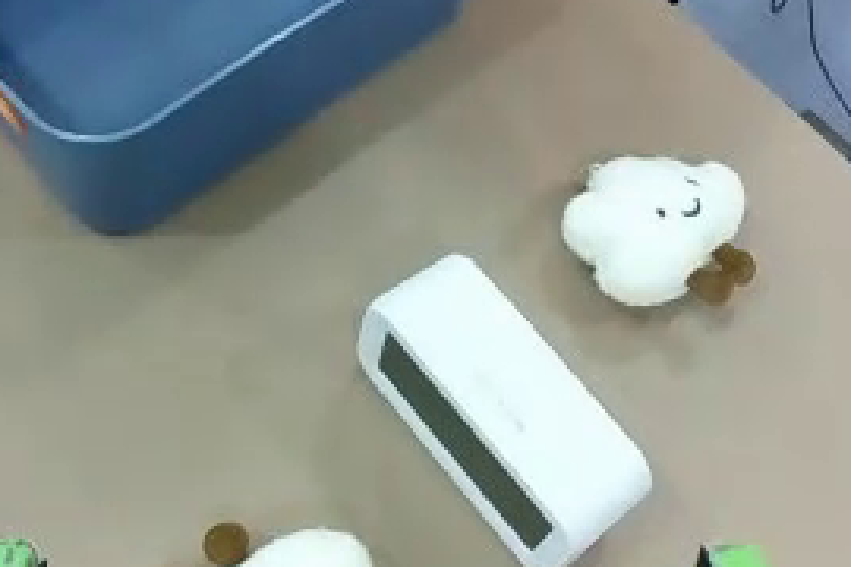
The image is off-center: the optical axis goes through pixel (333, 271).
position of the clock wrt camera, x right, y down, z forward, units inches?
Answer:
2.7, 2.3, 17.8
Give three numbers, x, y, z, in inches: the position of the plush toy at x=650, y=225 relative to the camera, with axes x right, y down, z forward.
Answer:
5.9, -0.8, 20.8
